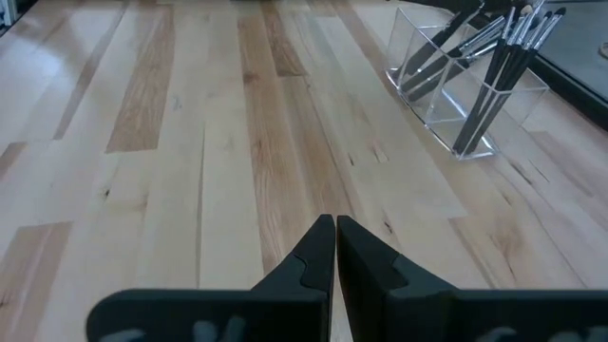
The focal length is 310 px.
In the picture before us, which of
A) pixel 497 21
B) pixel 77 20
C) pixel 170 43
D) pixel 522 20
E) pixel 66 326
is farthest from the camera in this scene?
pixel 77 20

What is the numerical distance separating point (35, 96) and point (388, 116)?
0.39 meters

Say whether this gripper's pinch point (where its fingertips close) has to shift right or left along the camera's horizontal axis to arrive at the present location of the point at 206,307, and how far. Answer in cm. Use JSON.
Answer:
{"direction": "left", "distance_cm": 2.2}

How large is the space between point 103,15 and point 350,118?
0.43m

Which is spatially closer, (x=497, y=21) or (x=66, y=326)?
(x=66, y=326)

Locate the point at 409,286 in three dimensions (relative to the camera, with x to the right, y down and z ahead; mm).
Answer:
(20, 21, 59)

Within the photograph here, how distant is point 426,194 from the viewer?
27.2 centimetres

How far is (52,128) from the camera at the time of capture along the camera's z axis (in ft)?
0.98

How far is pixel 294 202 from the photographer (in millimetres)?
257

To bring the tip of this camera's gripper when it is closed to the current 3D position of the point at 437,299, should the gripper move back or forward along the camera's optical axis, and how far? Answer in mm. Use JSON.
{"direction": "back", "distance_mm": 68}

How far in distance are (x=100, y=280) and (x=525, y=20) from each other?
402 millimetres

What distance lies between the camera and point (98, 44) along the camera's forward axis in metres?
0.42

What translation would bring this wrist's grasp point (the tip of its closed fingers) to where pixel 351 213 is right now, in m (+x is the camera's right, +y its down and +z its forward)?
(0.028, 0.013, 0.144)

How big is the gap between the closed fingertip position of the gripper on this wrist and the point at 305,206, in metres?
0.15

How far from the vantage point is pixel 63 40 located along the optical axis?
1.371 ft

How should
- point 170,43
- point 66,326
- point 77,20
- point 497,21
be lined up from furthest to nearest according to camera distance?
point 77,20, point 170,43, point 497,21, point 66,326

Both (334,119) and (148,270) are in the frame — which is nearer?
(148,270)

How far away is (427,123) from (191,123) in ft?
0.83

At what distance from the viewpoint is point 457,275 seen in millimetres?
221

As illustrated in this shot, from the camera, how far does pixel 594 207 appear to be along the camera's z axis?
272mm

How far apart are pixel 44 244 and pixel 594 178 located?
476mm

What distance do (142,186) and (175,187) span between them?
0.091ft

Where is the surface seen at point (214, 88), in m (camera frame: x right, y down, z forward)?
(-0.105, -0.100, 0.361)

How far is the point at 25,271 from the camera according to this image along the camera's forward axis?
205 mm

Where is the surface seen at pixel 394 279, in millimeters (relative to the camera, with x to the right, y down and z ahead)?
(18, 21, 62)

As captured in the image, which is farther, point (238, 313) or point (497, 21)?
point (497, 21)

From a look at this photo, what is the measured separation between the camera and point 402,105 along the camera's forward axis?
361 millimetres
